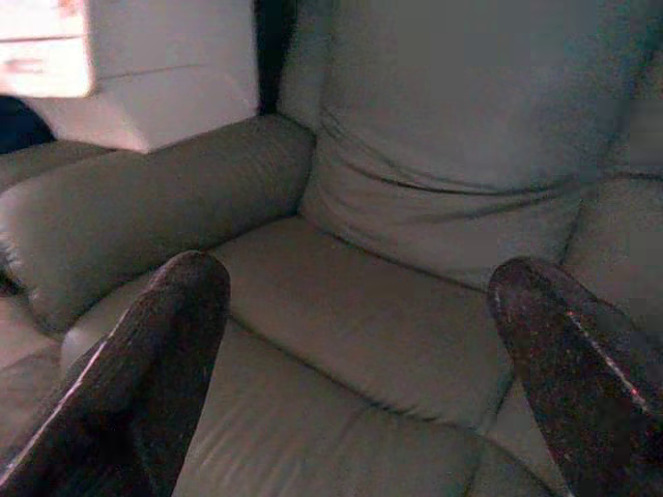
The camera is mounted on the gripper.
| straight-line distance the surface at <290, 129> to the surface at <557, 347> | 0.837 metres |
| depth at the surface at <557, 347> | 0.074 metres |
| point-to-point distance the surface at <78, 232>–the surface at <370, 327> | 0.437 metres |
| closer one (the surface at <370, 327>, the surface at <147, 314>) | the surface at <147, 314> |
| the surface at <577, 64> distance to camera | 0.552 metres |
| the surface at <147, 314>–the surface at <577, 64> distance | 0.649 metres |
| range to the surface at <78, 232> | 0.599 metres |
